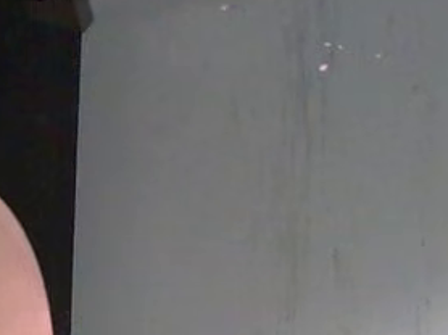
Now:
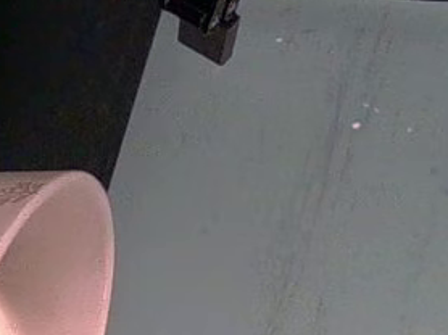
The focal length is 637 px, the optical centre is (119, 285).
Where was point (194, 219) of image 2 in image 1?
[189, 205]
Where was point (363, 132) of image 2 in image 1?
[332, 72]
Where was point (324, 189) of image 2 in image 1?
[309, 139]
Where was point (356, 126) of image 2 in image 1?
[324, 68]
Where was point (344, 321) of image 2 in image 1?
[365, 264]
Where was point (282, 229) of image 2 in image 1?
[278, 190]
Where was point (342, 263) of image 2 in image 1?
[347, 207]
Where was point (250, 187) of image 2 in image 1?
[235, 158]
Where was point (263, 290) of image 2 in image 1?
[275, 256]
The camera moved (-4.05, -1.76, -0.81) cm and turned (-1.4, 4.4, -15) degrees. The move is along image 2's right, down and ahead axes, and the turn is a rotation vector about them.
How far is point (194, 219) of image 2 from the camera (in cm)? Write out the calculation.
In image 1: (189, 205)
Lens distortion: small
Corrected for the turn = (189, 205) rotated by (1.4, -4.4, 15) degrees = (161, 204)
Disparity in x = 161 - 194 = -33 px
Pixels from centre = 161 - 119 = 42 px
Depth = (focal length * move right - pixels from centre * move ahead) / disparity = (637 * (-4.05) - 42 * (-0.81)) / (-33) = (-2579.85 - (-34.02)) / (-33) = -2545.83 / (-33) = 77.1 cm
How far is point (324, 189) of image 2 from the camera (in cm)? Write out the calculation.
In image 1: (309, 139)
Lens distortion: small
Corrected for the turn = (309, 139) rotated by (1.4, -4.4, 15) degrees = (291, 173)
Disparity in x = 291 - 324 = -33 px
Pixels from centre = 291 - 119 = 172 px
Depth = (focal length * move right - pixels from centre * move ahead) / disparity = (637 * (-4.05) - 172 * (-0.81)) / (-33) = (-2579.85 - (-139.32)) / (-33) = -2440.53 / (-33) = 74.0 cm
